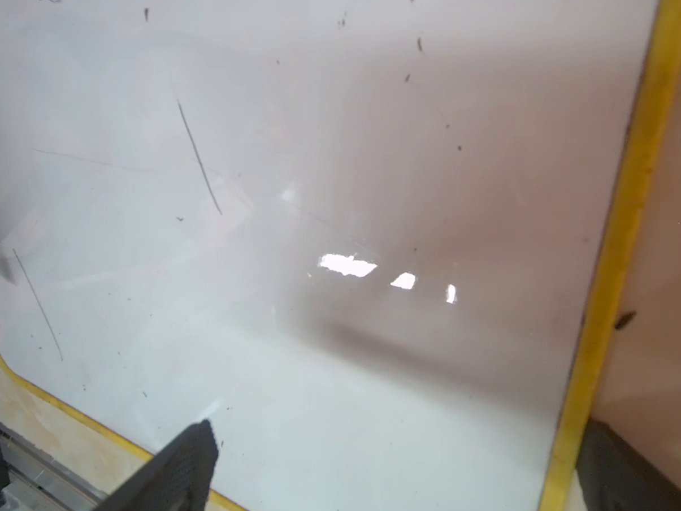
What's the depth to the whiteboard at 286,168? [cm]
Approx. 11.3 cm.
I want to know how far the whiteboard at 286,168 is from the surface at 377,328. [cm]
Approx. 5.2 cm.
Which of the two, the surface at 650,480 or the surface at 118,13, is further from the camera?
The surface at 118,13.
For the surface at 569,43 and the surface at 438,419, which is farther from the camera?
The surface at 438,419.
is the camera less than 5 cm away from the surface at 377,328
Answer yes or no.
No.
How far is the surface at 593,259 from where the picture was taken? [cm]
Approx. 8.0 cm.
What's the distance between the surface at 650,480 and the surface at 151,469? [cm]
Approx. 9.9 cm.
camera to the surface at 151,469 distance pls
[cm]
Approx. 8.7 cm.
